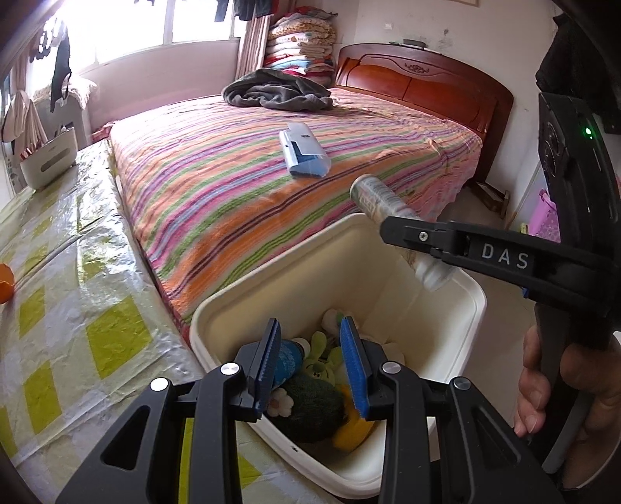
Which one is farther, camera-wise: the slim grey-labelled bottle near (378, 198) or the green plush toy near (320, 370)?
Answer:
The green plush toy
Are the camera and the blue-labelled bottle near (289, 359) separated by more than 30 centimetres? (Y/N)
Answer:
N
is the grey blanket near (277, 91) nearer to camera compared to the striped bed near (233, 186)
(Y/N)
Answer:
N
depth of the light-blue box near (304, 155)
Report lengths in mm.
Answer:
283 millimetres
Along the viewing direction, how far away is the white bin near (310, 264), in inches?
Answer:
8.5 inches
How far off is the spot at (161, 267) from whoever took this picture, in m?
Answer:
0.214 metres
